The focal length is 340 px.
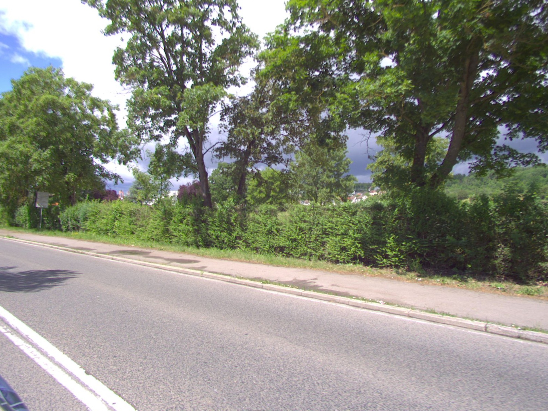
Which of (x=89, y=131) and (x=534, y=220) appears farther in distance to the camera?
(x=89, y=131)

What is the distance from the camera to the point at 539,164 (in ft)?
38.4

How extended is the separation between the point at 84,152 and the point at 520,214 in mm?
26078

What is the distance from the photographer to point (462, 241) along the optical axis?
8068 millimetres

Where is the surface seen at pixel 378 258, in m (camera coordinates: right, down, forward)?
(2.92, 1.45, 9.67)

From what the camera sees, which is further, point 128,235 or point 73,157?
point 73,157

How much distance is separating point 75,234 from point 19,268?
12626 mm

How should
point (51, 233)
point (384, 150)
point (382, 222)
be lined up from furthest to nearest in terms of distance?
point (384, 150), point (51, 233), point (382, 222)

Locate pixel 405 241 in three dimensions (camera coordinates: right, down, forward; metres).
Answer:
(3.44, 0.92, 9.15)

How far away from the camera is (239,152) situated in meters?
16.4

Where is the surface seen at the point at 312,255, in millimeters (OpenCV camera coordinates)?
(1235, 1558, 11047)

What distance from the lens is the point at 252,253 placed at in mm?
12470

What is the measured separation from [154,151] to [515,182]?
16.6 metres

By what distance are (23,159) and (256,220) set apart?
2020cm

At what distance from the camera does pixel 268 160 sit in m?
15.5

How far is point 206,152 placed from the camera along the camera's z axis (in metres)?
15.8

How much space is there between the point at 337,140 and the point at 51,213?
2414cm

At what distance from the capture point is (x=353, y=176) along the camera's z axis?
55.2 m

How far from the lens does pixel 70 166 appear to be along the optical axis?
24831 millimetres

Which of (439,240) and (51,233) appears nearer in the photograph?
(439,240)

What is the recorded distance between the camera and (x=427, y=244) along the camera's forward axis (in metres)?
8.77

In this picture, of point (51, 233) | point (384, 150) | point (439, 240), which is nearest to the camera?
point (439, 240)

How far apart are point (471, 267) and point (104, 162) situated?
3030cm
